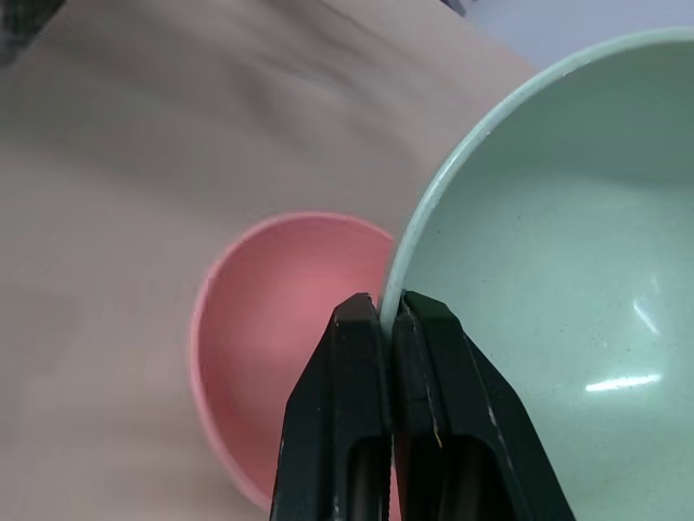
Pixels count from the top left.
The spot at pixel 358,341 lies at roughly 7.1 cm from the camera.
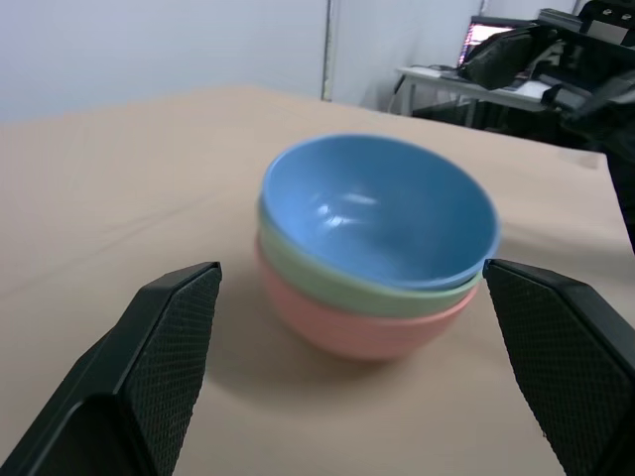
The blue bowl at 382,212 lies at roughly 28.1 cm from the camera.
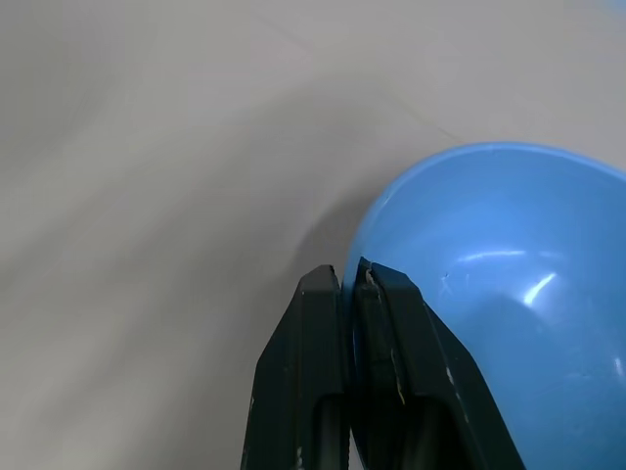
The blue bowl at 498,293 lies at roughly 13.8 cm from the camera.
